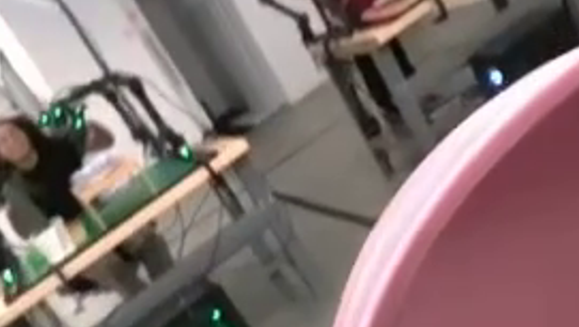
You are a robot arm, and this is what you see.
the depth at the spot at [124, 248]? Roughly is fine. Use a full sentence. Seen from the camera, the spot at [124, 248] lies at a depth of 3.5 m.
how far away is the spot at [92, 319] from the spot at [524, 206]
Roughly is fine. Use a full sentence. The segment joining the spot at [524, 206] and the spot at [92, 319] has a length of 3.3 m.
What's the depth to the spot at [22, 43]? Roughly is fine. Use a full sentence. The estimated depth of the spot at [22, 43] from the camera is 4.1 m.
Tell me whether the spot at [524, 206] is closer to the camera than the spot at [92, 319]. yep
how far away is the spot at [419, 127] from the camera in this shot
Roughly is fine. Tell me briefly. The scene depth at the spot at [419, 127] is 3.6 m.
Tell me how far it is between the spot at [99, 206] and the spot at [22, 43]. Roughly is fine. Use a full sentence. The Euclidean distance from the spot at [99, 206] to the spot at [22, 43] measures 1.7 m.
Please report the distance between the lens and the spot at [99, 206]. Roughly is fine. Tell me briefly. The spot at [99, 206] is at a depth of 2.9 m.
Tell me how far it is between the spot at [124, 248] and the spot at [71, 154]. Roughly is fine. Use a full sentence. The spot at [124, 248] and the spot at [71, 154] are 0.7 m apart.
